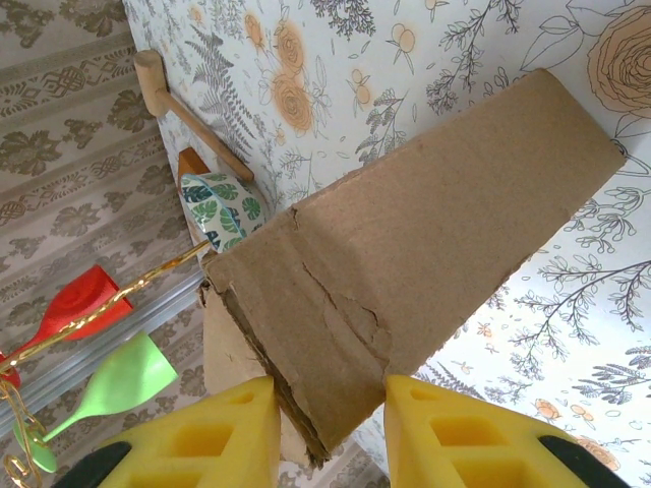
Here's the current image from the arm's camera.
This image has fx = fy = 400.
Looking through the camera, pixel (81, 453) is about 75.1 cm away.
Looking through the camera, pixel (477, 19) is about 16.8 cm away.
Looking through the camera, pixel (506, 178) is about 13.2 cm away.
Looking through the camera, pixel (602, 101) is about 15.1 cm away.
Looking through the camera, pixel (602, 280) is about 19.3 cm away.
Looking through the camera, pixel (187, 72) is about 39.9 cm away.
